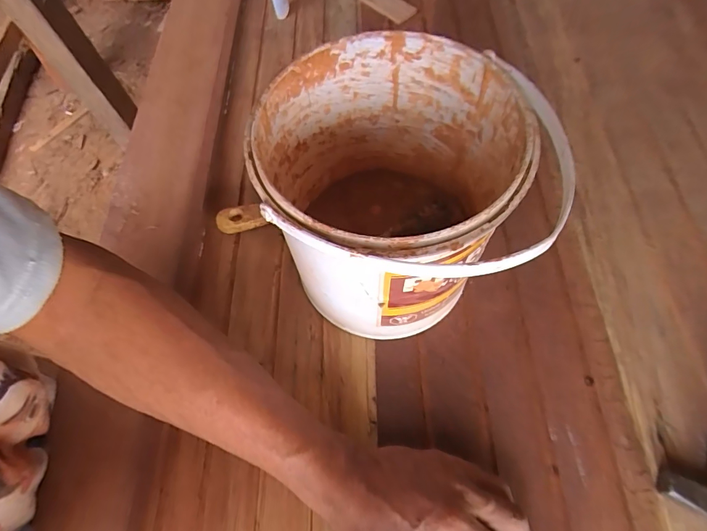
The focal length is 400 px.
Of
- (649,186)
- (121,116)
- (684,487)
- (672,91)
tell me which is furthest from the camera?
(121,116)

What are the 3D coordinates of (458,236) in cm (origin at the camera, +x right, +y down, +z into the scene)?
(5.7, -1.6, 21.8)

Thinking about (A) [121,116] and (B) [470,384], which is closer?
(B) [470,384]

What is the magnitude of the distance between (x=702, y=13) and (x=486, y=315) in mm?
555

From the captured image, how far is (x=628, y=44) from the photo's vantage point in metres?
0.559

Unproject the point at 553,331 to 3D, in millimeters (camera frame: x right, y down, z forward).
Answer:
(191, 63, 380)

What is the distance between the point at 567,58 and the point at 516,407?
0.466m

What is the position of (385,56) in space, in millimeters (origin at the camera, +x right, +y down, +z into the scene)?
(24, -159, 305)

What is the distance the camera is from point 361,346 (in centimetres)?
38.4

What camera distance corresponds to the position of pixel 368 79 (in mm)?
322

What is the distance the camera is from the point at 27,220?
9.16 inches

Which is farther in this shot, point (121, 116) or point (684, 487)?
point (121, 116)

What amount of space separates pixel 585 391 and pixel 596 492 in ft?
0.261

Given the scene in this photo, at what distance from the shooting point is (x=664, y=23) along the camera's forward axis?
0.567 m

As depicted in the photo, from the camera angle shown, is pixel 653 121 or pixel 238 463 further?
pixel 653 121

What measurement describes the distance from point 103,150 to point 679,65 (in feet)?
5.770

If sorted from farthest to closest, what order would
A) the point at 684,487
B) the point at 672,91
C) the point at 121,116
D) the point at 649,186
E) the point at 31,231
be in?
the point at 121,116, the point at 672,91, the point at 649,186, the point at 684,487, the point at 31,231

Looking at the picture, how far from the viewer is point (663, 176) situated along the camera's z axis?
447 millimetres

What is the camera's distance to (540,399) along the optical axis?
35.5 centimetres

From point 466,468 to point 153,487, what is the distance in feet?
0.851

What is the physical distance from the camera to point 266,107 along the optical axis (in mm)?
270

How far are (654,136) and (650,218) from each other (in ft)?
0.378

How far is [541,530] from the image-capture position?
0.310 meters
